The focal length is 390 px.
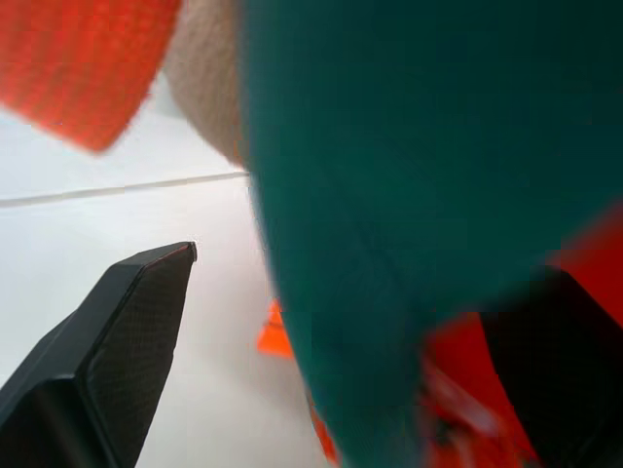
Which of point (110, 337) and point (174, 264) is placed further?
point (174, 264)

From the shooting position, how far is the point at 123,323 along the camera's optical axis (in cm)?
6.2

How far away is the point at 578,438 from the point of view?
0.06m

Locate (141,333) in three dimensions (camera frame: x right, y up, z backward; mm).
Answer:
(-29, -18, -68)

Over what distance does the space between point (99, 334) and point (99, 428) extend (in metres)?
0.01

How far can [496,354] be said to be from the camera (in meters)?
0.08

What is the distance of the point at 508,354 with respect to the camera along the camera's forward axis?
3.14 inches

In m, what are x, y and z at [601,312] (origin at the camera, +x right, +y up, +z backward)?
(0.051, -0.014, -0.066)

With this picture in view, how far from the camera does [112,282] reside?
71mm

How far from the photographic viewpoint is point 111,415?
0.06m

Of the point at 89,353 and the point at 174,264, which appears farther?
the point at 174,264

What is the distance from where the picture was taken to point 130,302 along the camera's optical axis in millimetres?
65

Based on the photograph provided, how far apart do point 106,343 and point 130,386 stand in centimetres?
1.1

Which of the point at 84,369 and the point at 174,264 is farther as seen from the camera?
the point at 174,264

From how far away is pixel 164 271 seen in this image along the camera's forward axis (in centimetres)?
8.0

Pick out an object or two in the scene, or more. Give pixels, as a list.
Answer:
- teal strap [388,196]
